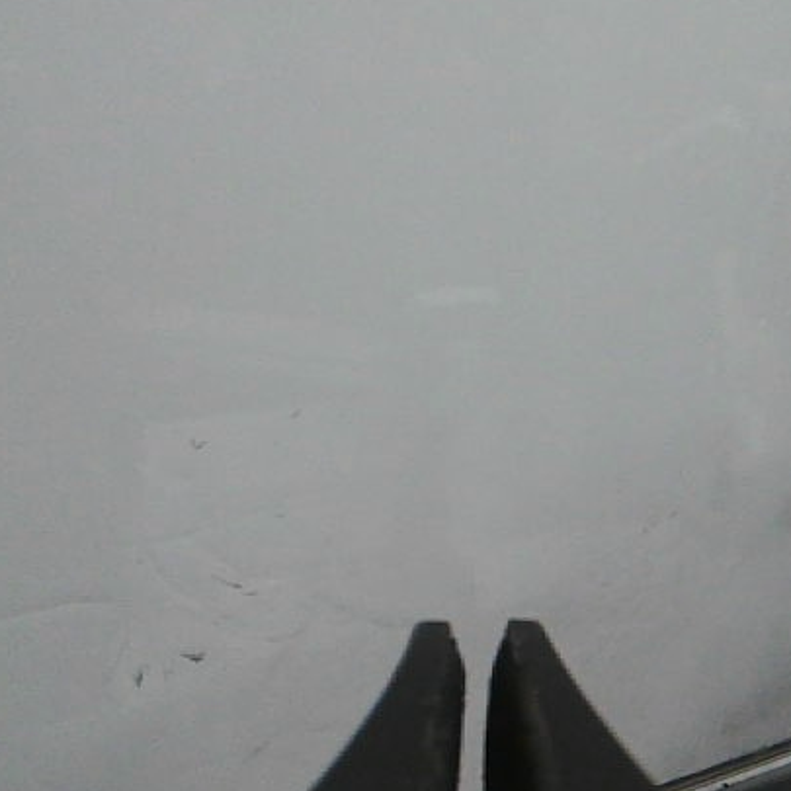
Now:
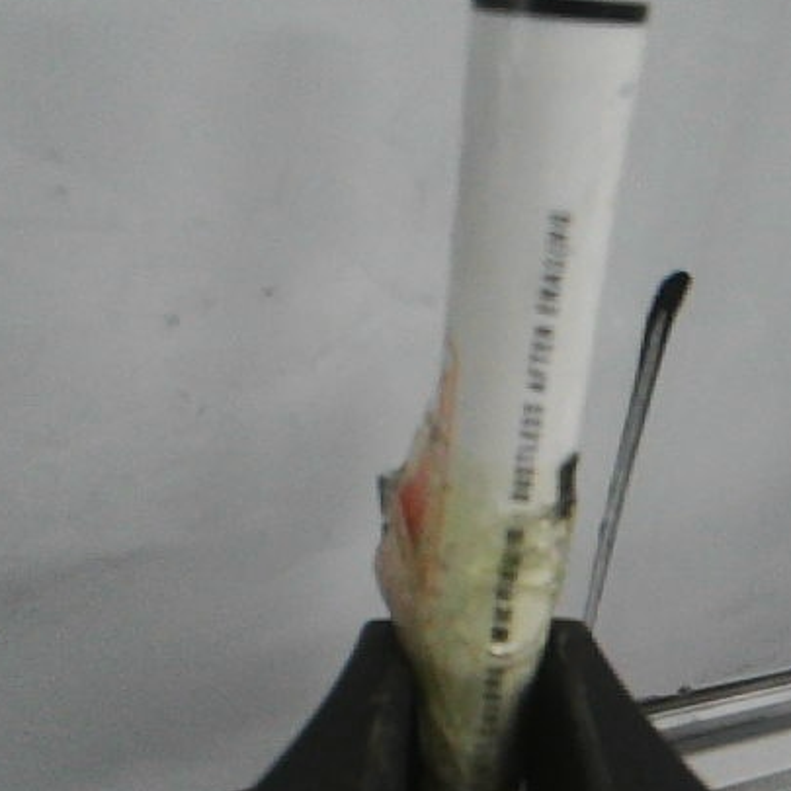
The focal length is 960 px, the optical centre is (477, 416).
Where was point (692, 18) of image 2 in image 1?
[783, 392]
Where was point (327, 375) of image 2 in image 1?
[679, 550]
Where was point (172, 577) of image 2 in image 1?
[626, 657]
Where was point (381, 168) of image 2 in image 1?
[693, 465]
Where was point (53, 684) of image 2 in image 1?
hidden
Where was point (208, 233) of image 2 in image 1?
[643, 500]
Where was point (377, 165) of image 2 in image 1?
[692, 464]
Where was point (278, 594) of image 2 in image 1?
[664, 664]
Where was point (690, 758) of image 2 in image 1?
out of view
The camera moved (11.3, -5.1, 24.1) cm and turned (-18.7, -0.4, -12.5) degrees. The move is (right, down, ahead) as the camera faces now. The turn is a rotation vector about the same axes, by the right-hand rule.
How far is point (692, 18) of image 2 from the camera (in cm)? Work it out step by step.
Same point in image 1: (783, 392)
Lens distortion: small
With the camera's turn undone = (783, 392) rotated by (18.7, 0.4, 12.5) degrees = (840, 140)
Parallax in x = 840 - 692 = 148 px
Pixels from centre = 840 - 477 = 363 px
Depth = (focal length * move right - pixels from centre * move ahead) / parallax = (960 * 11.3 - 363 * 24.1) / 148 = (10848 - 8748.3) / 148 = 2099.7 / 148 = 14.2 cm
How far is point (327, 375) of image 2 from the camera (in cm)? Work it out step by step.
Same point in image 1: (679, 550)
Lens distortion: small
With the camera's turn undone = (679, 550) rotated by (18.7, 0.4, 12.5) degrees = (687, 278)
Parallax in x = 687 - 327 = 360 px
Pixels from centre = 687 - 477 = 210 px
Depth = (focal length * move right - pixels from centre * move ahead) / parallax = (960 * 11.3 - 210 * 24.1) / 360 = (10848 - 5061) / 360 = 5787 / 360 = 16.1 cm
